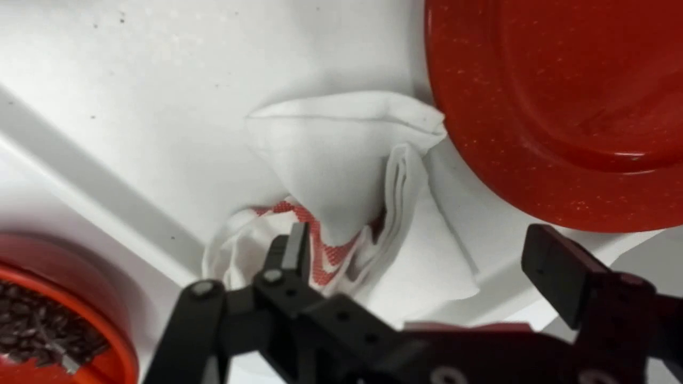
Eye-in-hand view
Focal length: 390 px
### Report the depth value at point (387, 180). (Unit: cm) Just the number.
22.6

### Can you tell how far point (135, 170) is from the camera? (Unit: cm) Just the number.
23.5

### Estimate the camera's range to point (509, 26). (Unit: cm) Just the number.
20.0

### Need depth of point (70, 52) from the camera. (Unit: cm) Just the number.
20.2

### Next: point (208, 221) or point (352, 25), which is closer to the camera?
point (352, 25)

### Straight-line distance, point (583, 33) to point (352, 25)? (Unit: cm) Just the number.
12.2

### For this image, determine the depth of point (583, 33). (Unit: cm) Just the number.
20.6

